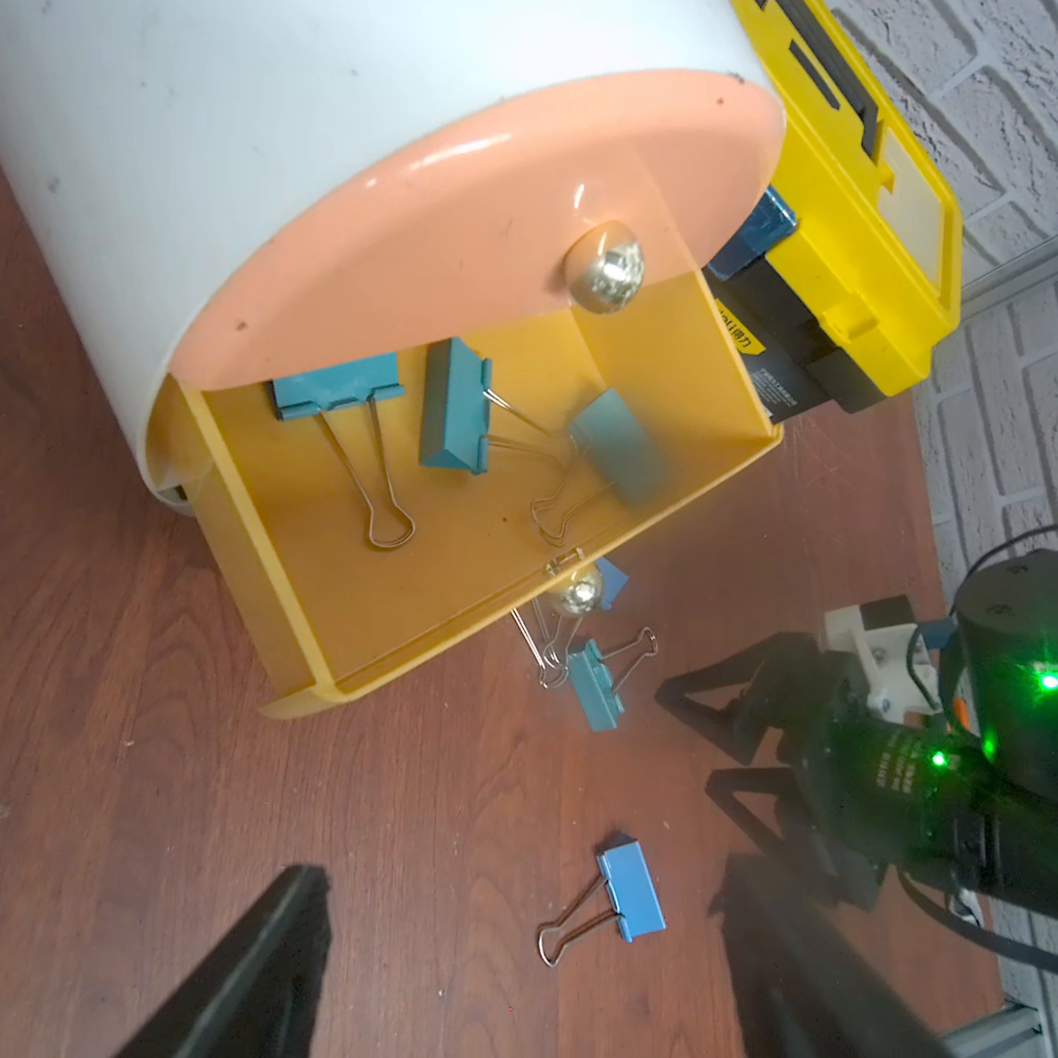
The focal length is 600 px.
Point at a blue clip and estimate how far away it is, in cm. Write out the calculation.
Pixel: (369, 380)
Endpoints: (273, 401), (399, 374)
Span in pixels = √((399 - 273)² + (401 - 374)²) = 129 px
Real span ≈ 4.8 cm
Depth = focal length · real span / span in pixels = 600 · 4.8 / 129 = 22.3 cm
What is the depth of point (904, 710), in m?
0.29
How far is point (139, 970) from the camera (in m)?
0.24
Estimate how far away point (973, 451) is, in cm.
72.8
